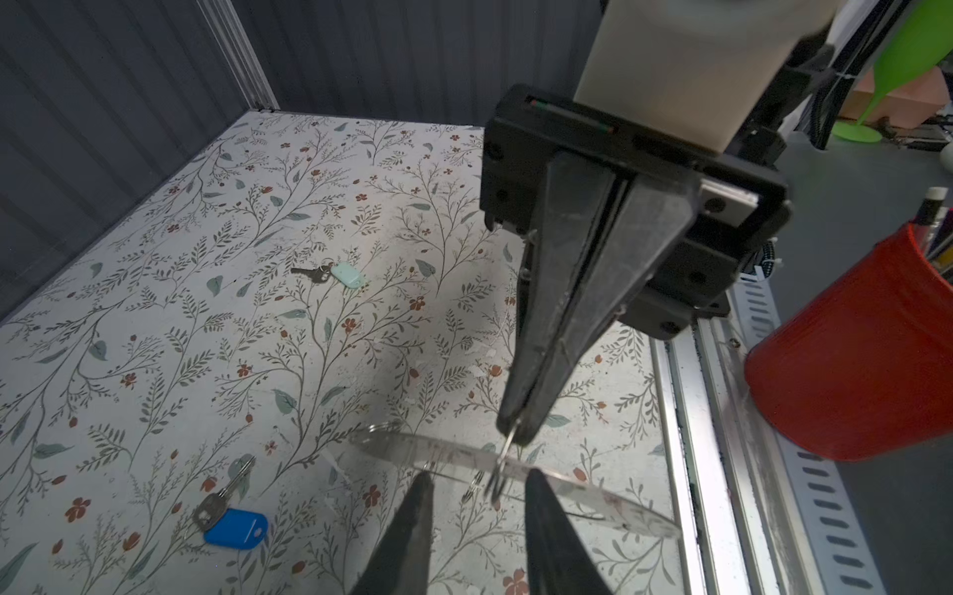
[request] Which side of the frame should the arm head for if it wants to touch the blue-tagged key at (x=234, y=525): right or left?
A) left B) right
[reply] A) left
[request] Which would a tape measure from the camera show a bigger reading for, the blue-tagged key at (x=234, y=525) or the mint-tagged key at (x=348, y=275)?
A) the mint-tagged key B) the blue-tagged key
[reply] A) the mint-tagged key
